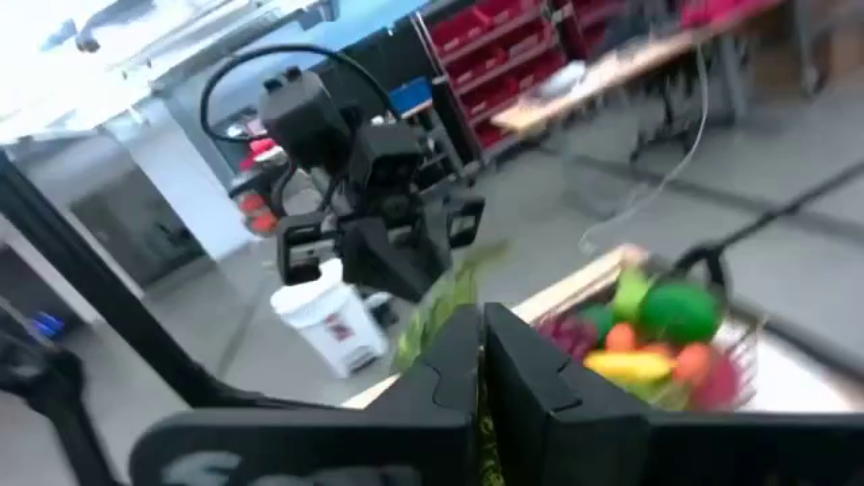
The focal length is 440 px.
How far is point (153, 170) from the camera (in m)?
4.994
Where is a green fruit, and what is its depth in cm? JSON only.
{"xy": [679, 309], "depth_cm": 50.0}
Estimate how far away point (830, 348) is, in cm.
49.9
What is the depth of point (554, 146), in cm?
428.0
